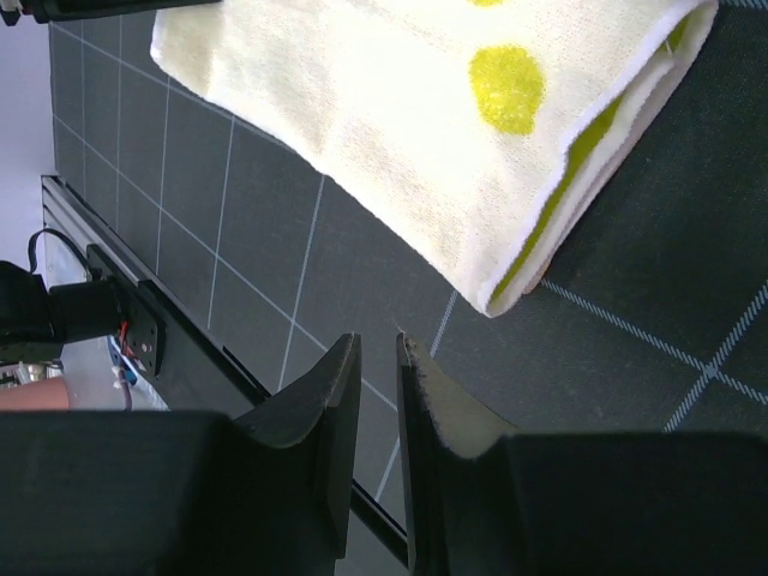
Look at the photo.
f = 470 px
| the towel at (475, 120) offset from the jaw tips along pointing direction | 3.6in |
| the towel offset from gripper (L/R) | 1.5in to the right |
